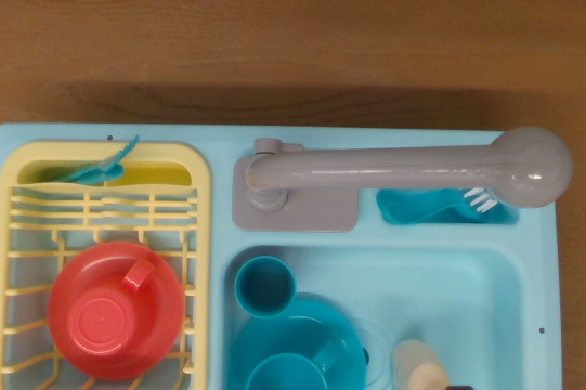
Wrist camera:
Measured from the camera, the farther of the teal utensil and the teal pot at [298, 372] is the teal pot.
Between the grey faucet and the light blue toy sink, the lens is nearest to the grey faucet.
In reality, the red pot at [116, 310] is 9.6 cm wide.
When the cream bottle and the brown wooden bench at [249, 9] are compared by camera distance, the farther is the brown wooden bench.
